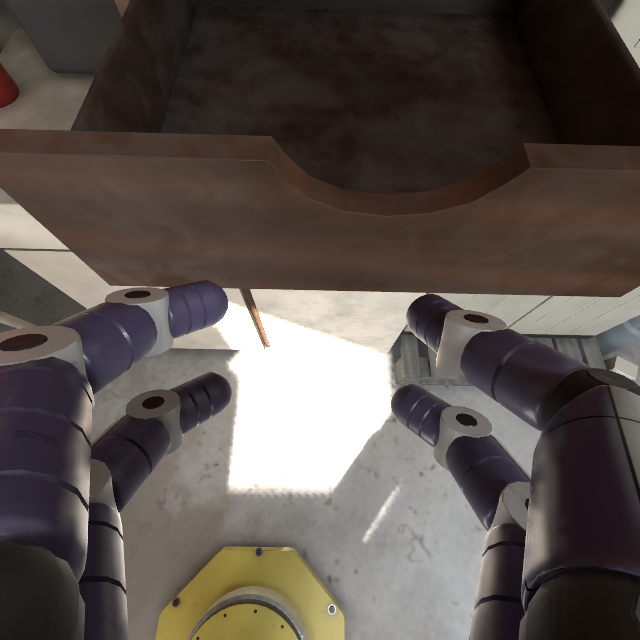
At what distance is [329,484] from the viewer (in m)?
1.205

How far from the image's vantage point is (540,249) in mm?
228

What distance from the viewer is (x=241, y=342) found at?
4.183ft

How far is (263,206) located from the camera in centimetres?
19.4

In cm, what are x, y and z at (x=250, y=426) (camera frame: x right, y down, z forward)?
(-26.5, 40.7, 128.0)

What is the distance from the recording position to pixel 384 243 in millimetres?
224

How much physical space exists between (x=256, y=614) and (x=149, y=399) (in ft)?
3.548

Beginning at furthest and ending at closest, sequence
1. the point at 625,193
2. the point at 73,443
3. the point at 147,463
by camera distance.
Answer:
1. the point at 625,193
2. the point at 147,463
3. the point at 73,443

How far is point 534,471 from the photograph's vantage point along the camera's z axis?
84mm

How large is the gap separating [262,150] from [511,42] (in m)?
0.462

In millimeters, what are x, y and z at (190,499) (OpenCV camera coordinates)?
(-455, 631, 1178)

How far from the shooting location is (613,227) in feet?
0.676

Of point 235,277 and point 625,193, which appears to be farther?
point 235,277

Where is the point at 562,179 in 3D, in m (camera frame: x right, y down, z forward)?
(0.125, -0.072, 0.173)

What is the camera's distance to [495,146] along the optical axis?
13.76 inches

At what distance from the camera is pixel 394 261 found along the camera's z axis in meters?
0.244

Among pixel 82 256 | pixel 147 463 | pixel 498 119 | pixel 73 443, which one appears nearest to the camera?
pixel 73 443

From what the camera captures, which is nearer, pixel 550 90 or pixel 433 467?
pixel 550 90

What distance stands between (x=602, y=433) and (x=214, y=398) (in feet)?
0.568

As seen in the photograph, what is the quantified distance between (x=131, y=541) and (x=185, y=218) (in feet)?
4.400

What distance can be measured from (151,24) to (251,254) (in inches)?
11.08

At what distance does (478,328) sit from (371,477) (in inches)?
48.13

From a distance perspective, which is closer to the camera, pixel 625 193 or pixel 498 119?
pixel 625 193
